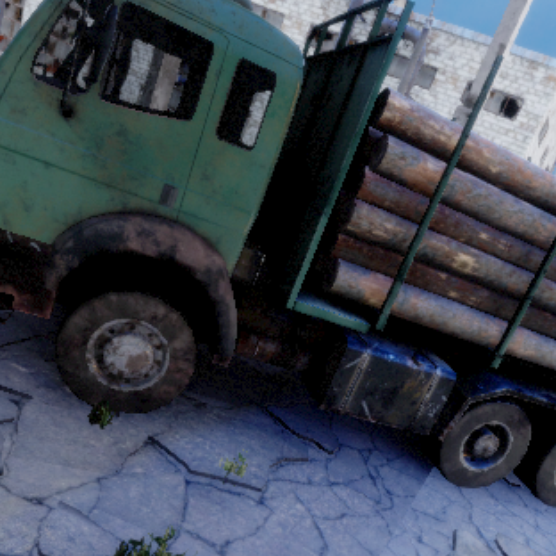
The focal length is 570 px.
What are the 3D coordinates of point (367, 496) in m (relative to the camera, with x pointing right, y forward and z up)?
(0.95, 5.68, -2.31)

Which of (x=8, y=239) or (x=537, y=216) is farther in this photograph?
(x=537, y=216)

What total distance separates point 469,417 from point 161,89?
1097 cm

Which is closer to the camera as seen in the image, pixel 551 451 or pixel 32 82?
pixel 32 82

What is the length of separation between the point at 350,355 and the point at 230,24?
9.94ft

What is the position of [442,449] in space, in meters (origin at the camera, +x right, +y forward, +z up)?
(1.99, 6.49, -2.08)

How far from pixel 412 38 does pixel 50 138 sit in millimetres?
27202

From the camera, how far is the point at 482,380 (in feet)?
21.7

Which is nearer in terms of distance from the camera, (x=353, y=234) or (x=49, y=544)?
(x=49, y=544)

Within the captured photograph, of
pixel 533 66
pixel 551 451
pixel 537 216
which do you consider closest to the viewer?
pixel 537 216

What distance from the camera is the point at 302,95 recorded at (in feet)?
24.2

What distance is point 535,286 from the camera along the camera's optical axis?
225 inches

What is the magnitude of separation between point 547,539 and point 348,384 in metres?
3.23

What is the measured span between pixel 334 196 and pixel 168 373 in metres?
2.29

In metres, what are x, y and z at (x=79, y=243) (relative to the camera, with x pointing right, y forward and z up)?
(-1.62, 4.95, 0.24)

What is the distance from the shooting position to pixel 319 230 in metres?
5.16

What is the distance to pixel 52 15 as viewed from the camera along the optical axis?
458cm

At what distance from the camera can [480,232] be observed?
5.70 metres

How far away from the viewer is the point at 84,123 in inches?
189

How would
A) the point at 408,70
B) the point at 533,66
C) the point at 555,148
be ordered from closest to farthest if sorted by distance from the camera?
the point at 408,70 → the point at 533,66 → the point at 555,148

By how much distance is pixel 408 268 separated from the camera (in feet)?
17.6

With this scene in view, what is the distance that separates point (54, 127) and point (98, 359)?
6.56 feet

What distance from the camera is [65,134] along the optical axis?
4782 mm
